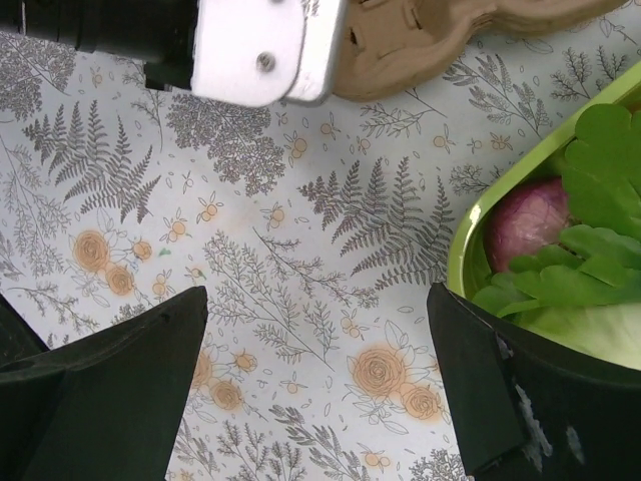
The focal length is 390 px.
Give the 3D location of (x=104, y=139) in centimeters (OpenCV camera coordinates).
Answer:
(-20.0, -9.7, 36.1)

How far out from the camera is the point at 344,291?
323 millimetres

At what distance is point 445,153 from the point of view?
11.65 inches

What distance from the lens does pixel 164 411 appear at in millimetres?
110

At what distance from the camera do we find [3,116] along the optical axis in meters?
0.384

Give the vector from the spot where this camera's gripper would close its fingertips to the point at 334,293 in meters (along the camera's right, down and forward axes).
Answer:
(0.012, 0.021, 0.176)

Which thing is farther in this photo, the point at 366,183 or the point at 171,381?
the point at 366,183

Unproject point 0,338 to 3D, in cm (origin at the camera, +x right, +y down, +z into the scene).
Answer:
(-34.0, 9.9, 41.2)

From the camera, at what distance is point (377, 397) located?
12.80 inches

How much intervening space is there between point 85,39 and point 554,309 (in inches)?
10.01

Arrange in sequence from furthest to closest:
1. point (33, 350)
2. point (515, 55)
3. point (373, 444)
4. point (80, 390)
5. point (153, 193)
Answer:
point (33, 350) > point (153, 193) > point (373, 444) > point (515, 55) > point (80, 390)

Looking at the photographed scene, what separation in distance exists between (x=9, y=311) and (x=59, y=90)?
0.233m

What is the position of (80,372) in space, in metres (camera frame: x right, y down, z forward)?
(-0.044, 0.024, 0.072)

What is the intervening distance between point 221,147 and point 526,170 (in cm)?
23.6

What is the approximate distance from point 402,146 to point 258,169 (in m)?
0.118

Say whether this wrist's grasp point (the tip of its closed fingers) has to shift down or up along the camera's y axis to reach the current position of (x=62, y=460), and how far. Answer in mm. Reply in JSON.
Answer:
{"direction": "down", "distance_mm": 19}

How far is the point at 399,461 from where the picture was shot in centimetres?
32.6

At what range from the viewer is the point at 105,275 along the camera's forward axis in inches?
14.74

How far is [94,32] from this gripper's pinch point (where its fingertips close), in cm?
13.9

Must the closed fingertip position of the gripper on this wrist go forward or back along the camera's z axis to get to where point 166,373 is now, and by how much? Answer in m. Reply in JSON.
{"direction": "back", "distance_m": 0.038}

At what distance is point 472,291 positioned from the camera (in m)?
0.234

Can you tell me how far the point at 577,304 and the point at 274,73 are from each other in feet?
0.577

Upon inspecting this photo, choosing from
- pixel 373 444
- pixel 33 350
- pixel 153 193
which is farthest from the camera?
pixel 33 350

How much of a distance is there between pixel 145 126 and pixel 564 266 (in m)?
0.339

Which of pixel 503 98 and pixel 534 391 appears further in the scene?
pixel 503 98

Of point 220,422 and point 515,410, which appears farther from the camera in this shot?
point 220,422

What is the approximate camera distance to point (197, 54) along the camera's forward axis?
12.4 cm
